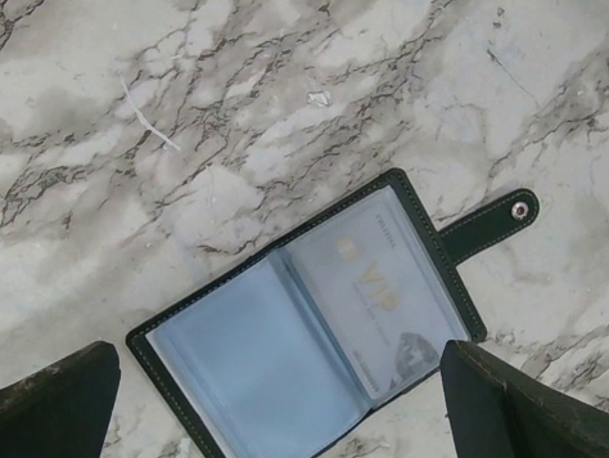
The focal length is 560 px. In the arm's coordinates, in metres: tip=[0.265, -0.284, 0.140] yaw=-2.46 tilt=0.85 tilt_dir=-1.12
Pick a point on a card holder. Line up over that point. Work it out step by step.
Card holder: pixel (310, 335)
Where the gripper would land: (229, 312)
Gap right in the picture ≈ 0.040 m
Gap up in the picture ≈ -0.012 m
Picture right, in the arm's axes = (cos(yaw), sin(yaw)) = (cos(-2.46), sin(-2.46)) = (-0.777, -0.630)
Picture up, in the arm's axes = (-sin(yaw), cos(yaw)) = (0.630, -0.777)
Move = gap right · picture right + gap up · picture up = 0.040 · (-0.777, -0.630) + (-0.012) · (0.630, -0.777) = (-0.039, -0.016) m
Goal = tip + move = (0.265, -0.284) + (-0.039, -0.016) = (0.226, -0.300) m
Distance to move = √((-0.039)² + (-0.016)²) = 0.042 m
Already lined up (within 0.02 m)? 0.042 ≥ 0.02, so no
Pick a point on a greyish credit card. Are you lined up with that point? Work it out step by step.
Greyish credit card: pixel (359, 260)
Where the gripper would land: (229, 312)
Gap right in the picture ≈ 0.063 m
Gap up in the picture ≈ 0.025 m
Picture right, in the arm's axes = (cos(yaw), sin(yaw)) = (cos(-2.46), sin(-2.46)) = (-0.777, -0.630)
Picture up, in the arm's axes = (-sin(yaw), cos(yaw)) = (0.630, -0.777)
Move = gap right · picture right + gap up · picture up = 0.063 · (-0.777, -0.630) + 0.025 · (0.630, -0.777) = (-0.033, -0.059) m
Goal = tip + move = (0.265, -0.284) + (-0.033, -0.059) = (0.232, -0.343) m
Distance to move = √((-0.033)² + (-0.059)²) = 0.068 m
Lined up (within 0.02 m)? 0.068 ≥ 0.02, so no
